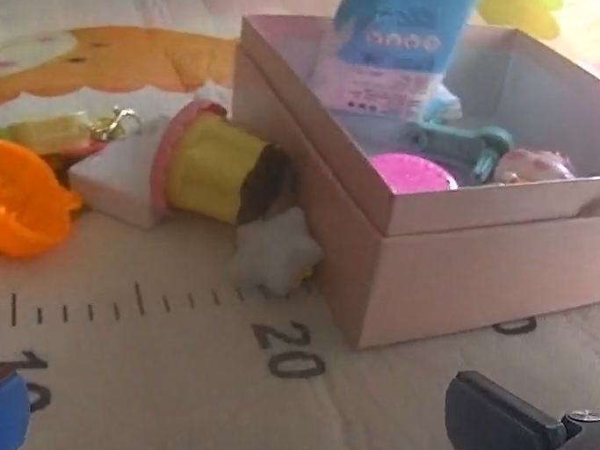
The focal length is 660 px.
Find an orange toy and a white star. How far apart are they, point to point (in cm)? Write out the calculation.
Orange toy: at (15, 198), depth: about 28.0 cm
White star: at (277, 262), depth: about 26.1 cm
Difference across the image: about 11.7 cm
Depth difference = 28.0 - 26.1 = 1.9 cm
Total distance = sqrt(difference across the image^2 + depth difference^2) = sqrt(11.7^2 + 1.9^2) = 11.9 cm
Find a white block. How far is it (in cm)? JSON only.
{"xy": [118, 180], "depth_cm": 30.0}
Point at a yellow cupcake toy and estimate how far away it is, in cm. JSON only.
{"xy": [216, 171], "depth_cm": 27.6}
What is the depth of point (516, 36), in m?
0.406
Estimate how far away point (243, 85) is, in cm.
35.7
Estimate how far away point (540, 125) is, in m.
0.394
